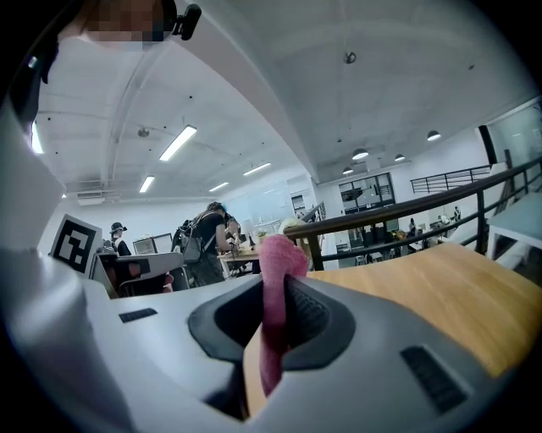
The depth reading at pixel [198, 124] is 2.5 m.
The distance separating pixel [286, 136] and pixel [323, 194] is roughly 4.8 m.
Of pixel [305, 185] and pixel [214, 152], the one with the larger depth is pixel [305, 185].
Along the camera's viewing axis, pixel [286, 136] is 1.7 m out.
